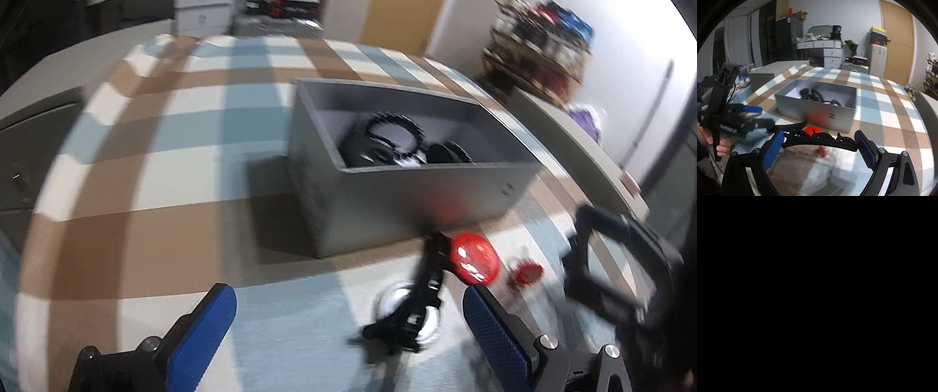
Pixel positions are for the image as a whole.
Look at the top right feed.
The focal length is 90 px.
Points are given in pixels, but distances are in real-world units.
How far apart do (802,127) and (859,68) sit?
141.3 cm

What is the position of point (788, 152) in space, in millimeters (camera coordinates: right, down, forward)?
(-58, 88, 151)

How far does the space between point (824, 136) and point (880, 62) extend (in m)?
1.72

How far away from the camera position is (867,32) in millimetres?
1336

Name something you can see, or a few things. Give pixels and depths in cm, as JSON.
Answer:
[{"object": "checked cloth", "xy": [885, 117], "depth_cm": 21.4}, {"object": "long black hair clip", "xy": [820, 139], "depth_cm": 10.3}]

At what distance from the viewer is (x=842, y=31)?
1.53m

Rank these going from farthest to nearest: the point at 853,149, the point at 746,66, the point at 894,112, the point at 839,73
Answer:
the point at 746,66
the point at 839,73
the point at 894,112
the point at 853,149

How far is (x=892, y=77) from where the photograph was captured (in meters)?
1.65

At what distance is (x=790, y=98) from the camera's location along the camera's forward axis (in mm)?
186

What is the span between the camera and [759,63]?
230.9cm

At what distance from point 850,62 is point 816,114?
1526mm

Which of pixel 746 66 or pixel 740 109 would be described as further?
pixel 746 66

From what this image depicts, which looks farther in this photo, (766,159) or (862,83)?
(862,83)

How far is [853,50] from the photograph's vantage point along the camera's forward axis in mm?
1589

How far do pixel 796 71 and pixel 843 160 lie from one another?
55.1 centimetres

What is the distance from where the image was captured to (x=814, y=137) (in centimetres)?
10.6

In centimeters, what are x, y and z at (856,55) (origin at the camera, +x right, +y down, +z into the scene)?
(70.4, -94.4, 151.2)

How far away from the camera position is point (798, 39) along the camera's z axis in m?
1.67
